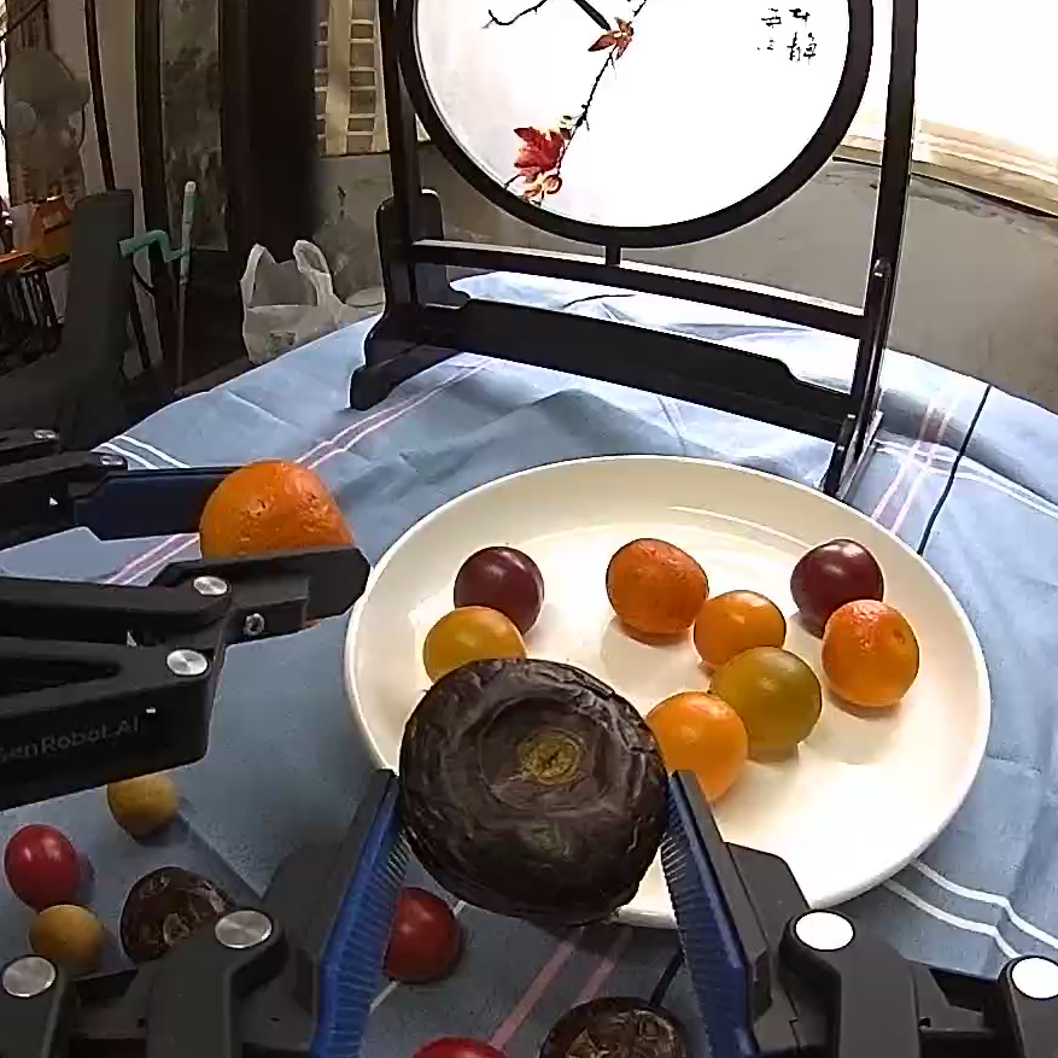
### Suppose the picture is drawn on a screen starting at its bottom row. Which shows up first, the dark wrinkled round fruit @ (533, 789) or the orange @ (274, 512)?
The dark wrinkled round fruit.

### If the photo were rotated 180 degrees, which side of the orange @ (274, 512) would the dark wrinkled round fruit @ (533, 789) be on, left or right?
Left.

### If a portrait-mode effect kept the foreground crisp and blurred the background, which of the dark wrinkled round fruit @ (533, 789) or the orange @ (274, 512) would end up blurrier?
The orange.

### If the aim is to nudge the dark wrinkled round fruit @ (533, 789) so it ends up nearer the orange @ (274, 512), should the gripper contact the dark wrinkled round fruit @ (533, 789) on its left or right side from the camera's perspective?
Right.

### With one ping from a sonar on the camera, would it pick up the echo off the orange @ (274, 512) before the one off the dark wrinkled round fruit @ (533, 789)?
No.

